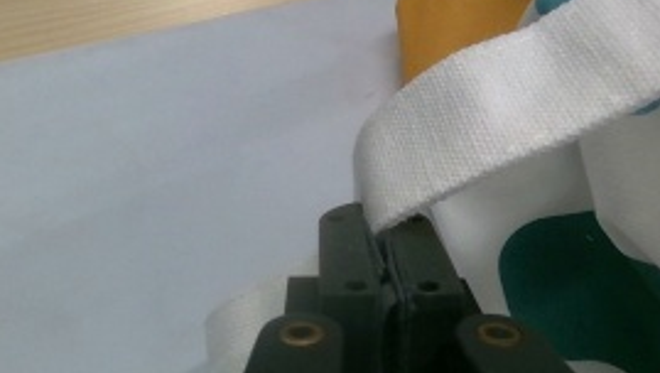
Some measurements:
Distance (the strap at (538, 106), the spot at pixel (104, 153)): 17 cm.
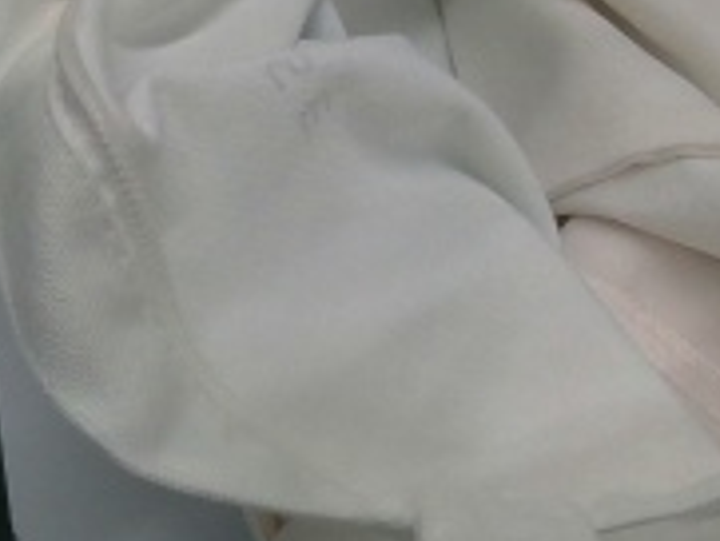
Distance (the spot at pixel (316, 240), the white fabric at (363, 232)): 1 cm.
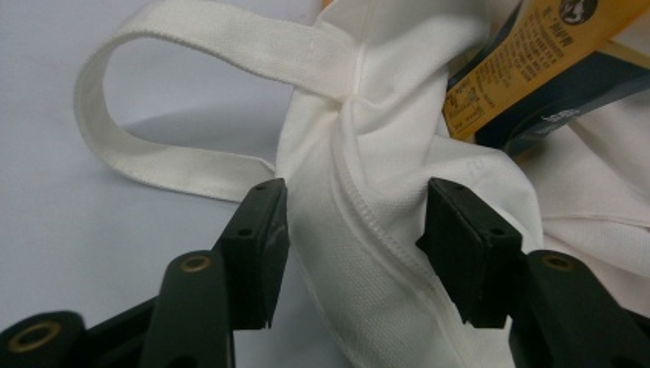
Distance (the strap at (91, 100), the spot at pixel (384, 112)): 11 cm.
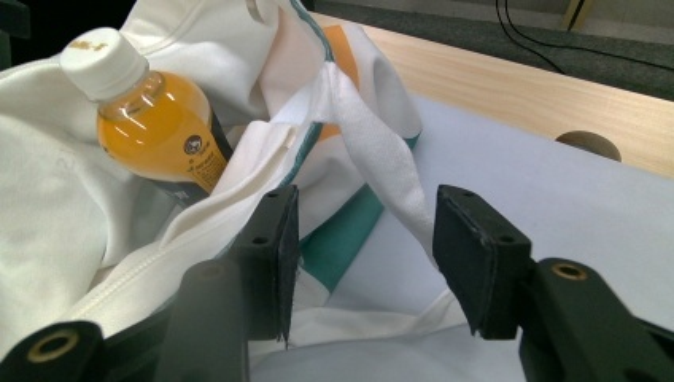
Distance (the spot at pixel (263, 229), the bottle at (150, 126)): 12 cm.
